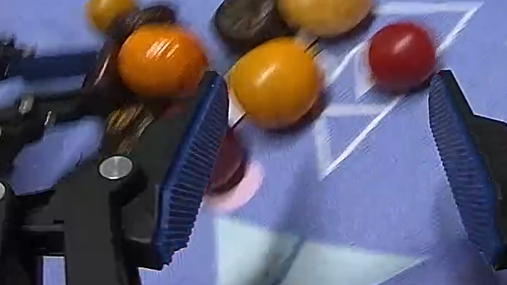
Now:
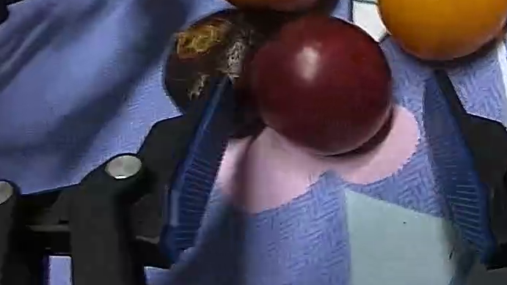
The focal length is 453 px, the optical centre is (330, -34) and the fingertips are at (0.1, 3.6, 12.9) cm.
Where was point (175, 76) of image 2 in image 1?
[107, 145]
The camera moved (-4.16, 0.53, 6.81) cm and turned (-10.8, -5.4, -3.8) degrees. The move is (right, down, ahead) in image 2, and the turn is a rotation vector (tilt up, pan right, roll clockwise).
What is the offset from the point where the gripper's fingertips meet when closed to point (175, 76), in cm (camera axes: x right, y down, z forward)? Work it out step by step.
In image 1: (107, 145)
Lens distortion: too large to triangulate
Depth by eye ≈ 13.8 cm
Right of the camera ≈ -5.0 cm
Down from the camera ≈ 3.6 cm
From the fingertips = (right, down, depth) - fingertips = (-5.0, 3.6, 13.8) - (0.1, 3.6, 12.9) = (-5.1, 0.0, 0.9) cm
Between the fingers? no
